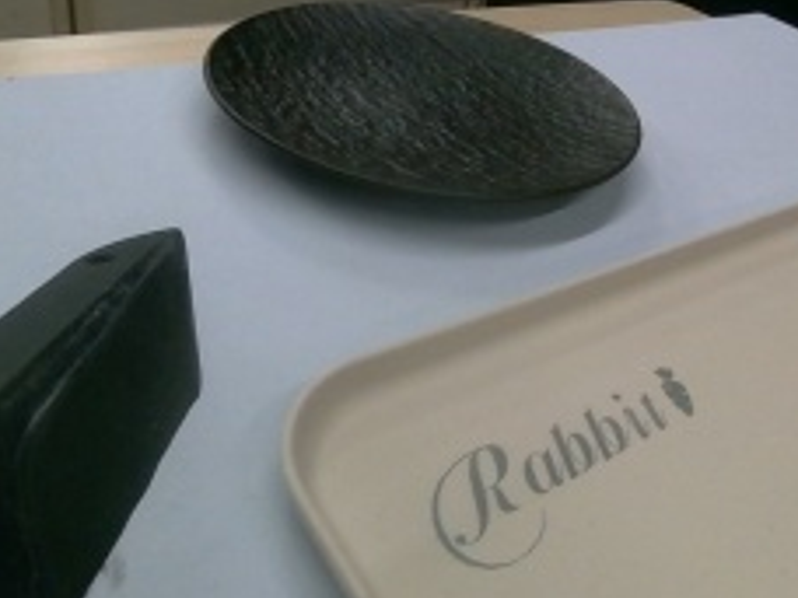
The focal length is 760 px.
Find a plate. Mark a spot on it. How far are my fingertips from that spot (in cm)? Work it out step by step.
Where the fingertips would meet: at (517, 264), depth: about 11.4 cm
Plate: at (421, 99), depth: about 38.4 cm
Ahead = object depth - fingertip depth = 38.4 - 11.4 = 27.0 cm
Right of the fingertips: about -2.5 cm
Down from the fingertips: about -6.5 cm
Straight-line distance = sqrt(ahead^2 + right^2 + down^2) = sqrt(27.0^2 + (-2.5)^2 + (-6.5)^2) = 27.9 cm
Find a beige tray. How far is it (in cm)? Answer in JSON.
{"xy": [743, 519], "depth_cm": 20.7}
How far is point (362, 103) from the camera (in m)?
0.367
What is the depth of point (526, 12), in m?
0.637
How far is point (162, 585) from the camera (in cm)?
16.7
